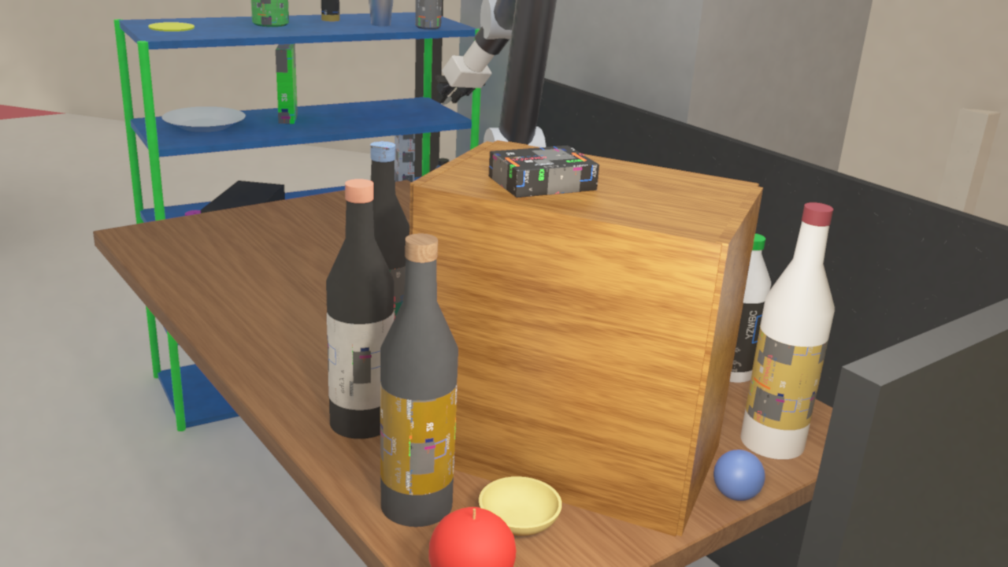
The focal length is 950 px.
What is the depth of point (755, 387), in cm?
110.8
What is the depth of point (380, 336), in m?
1.066
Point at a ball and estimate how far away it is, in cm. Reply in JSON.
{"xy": [739, 475], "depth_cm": 100.9}
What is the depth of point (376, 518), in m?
0.978
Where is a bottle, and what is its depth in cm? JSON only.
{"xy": [357, 320], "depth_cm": 104.6}
